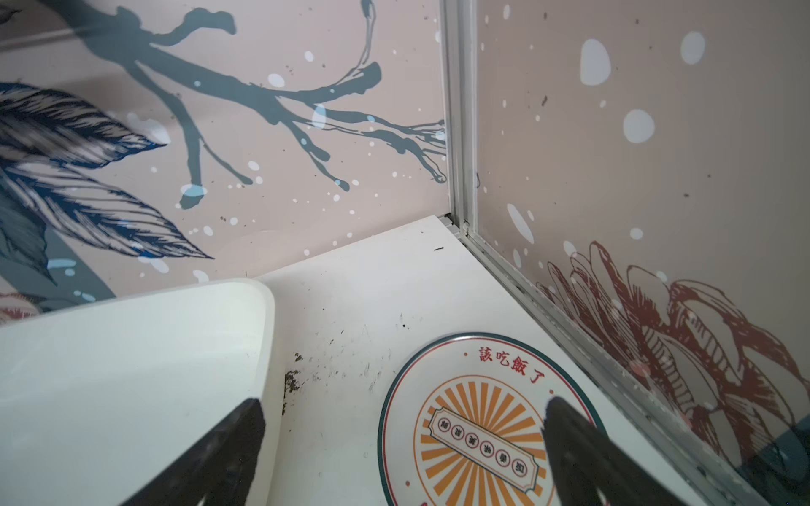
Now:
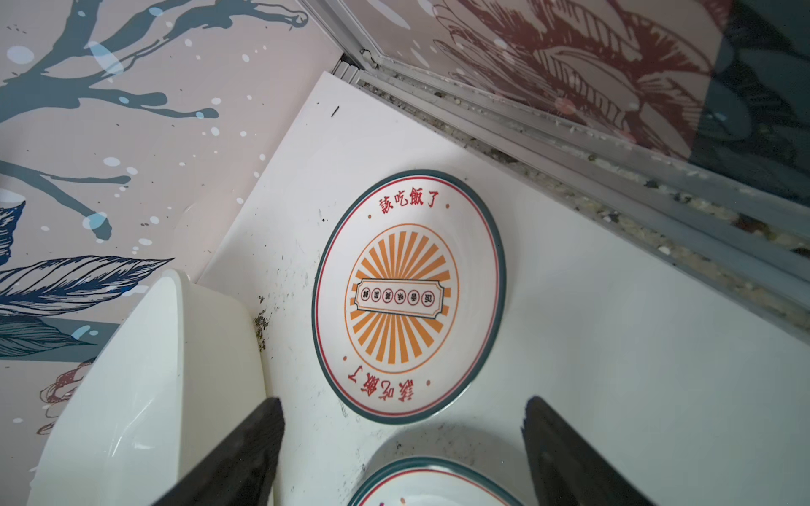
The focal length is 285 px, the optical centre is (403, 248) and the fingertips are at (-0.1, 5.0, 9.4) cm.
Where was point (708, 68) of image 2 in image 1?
[791, 422]
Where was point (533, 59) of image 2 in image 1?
[638, 328]
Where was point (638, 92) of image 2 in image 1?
[720, 400]
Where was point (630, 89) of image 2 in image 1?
[714, 394]
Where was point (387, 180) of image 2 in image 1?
[493, 335]
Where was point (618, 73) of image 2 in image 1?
[711, 380]
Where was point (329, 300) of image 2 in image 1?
[401, 408]
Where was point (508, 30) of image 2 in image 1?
[634, 304]
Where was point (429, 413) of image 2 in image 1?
out of view
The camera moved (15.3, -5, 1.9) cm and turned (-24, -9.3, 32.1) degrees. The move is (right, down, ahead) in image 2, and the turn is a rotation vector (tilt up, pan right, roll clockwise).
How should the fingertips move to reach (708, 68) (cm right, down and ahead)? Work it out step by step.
Match in image 1: (791, 422)
Lens distortion: small
With the camera's turn undone = (791, 422) rotated by (24, 9.3, -32.1) degrees = (972, 16)
Shift in x = 972 - 708 = 264 px
Pixels from centre = 972 - 403 = 569 px
Depth = (focal length · move right - pixels from centre · move ahead) / shift = (285 · 15.3 - 569 · 1.9) / 264 = (4360.5 - 1081.1) / 264 = 3279.4 / 264 = 12.4 cm
Right of the camera ≈ 13.3 cm
Down from the camera ≈ -7.4 cm
From the fingertips = (right, down, depth) - fingertips = (13.3, -7.4, 12.4) - (-0.1, 5.0, 9.4) = (13.4, -12.4, 3.0) cm
Would closing now pinch that exact spot? no
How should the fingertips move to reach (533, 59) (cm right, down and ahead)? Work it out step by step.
Match in image 1: (638, 328)
Lens distortion: small
With the camera's turn undone = (638, 328) rotated by (24, 9.3, -32.1) degrees = (723, 27)
Shift in x = 723 - 533 = 190 px
Pixels from centre = 723 - 403 = 320 px
Depth = (focal length · move right - pixels from centre · move ahead) / shift = (285 · 15.3 - 320 · 1.9) / 190 = (4360.5 - 608) / 190 = 3752.5 / 190 = 19.8 cm
Right of the camera ≈ 9.0 cm
Down from the camera ≈ -12.4 cm
From the fingertips = (right, down, depth) - fingertips = (9.0, -12.4, 19.8) - (-0.1, 5.0, 9.4) = (9.1, -17.4, 10.4) cm
Would closing now pinch that exact spot? no
